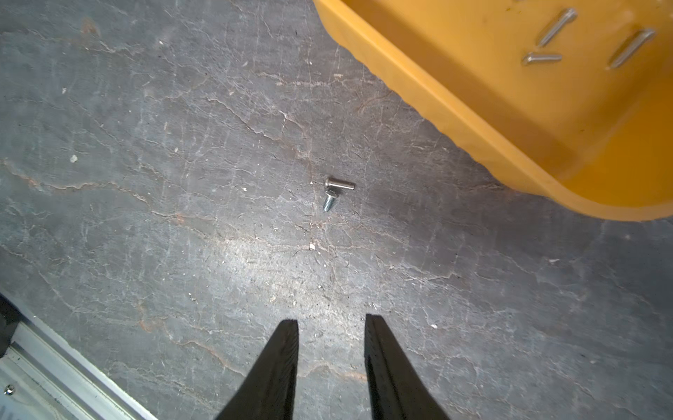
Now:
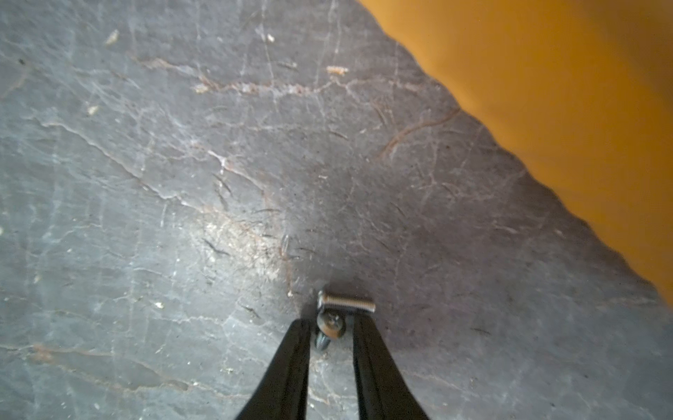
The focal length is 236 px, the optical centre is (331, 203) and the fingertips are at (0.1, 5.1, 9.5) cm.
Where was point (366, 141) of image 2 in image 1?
[350, 105]
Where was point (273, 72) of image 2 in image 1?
[311, 77]
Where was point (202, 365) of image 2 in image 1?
[262, 225]
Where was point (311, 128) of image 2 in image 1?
[326, 100]
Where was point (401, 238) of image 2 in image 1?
[367, 152]
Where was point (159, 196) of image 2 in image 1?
[254, 132]
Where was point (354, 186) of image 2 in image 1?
[344, 126]
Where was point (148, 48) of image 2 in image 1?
[259, 67]
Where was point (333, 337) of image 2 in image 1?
[332, 206]
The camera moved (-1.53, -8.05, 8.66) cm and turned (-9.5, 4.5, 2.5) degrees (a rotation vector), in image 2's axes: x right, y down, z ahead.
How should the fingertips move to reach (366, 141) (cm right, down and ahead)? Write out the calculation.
Match in image 1: (350, 105)
Lens distortion: small, but non-square pixels can throw off triangulation
Depth ≈ 8.3 cm
Right of the camera ≈ 1.2 cm
Down from the camera ≈ -2.0 cm
From the fingertips = (right, down, depth) - fingertips = (1.2, -2.0, 8.3) - (0.1, 5.1, 9.5) = (1.1, -7.1, -1.2) cm
Would the fingertips close on that exact spot? no
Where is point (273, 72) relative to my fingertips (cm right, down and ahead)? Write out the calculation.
Match in image 1: (311, 77)
Lens distortion: small, but non-square pixels can throw off triangulation
Depth ≈ 8.0 cm
Right of the camera ≈ -2.0 cm
Down from the camera ≈ -4.1 cm
From the fingertips = (right, down, depth) - fingertips = (-2.0, -4.1, 8.0) - (0.1, 5.1, 9.5) = (-2.1, -9.2, -1.5) cm
Would the fingertips close on that exact spot? no
